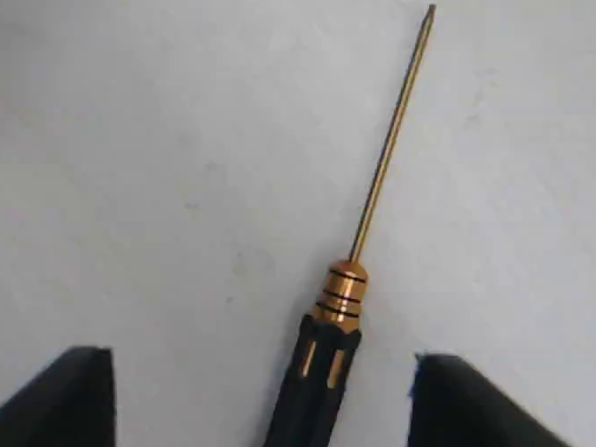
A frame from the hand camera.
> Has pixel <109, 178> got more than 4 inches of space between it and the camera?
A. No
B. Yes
B.
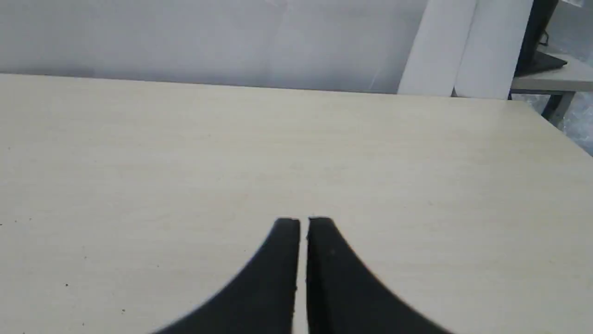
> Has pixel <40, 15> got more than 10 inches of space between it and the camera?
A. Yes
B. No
A.
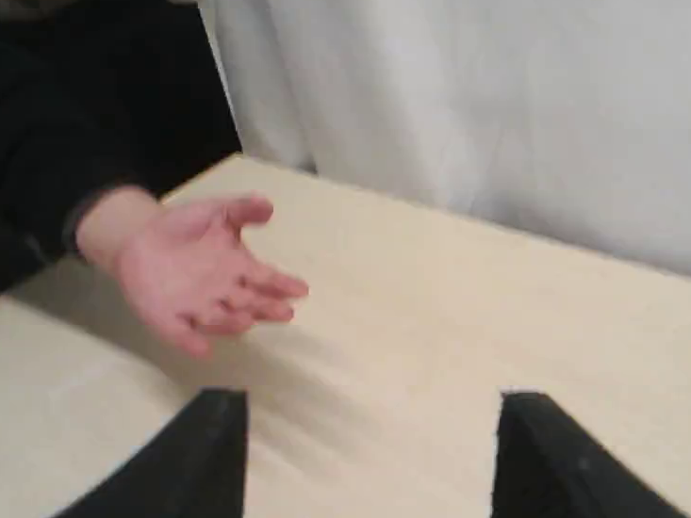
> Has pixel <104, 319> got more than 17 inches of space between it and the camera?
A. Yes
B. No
A.
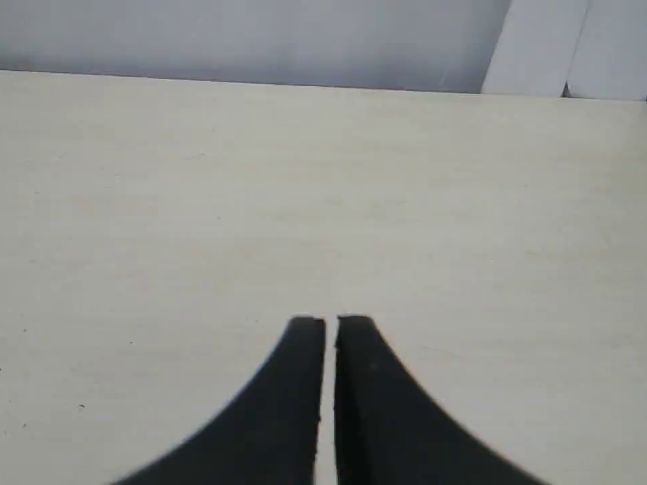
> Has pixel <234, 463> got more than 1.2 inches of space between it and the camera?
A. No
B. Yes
B.
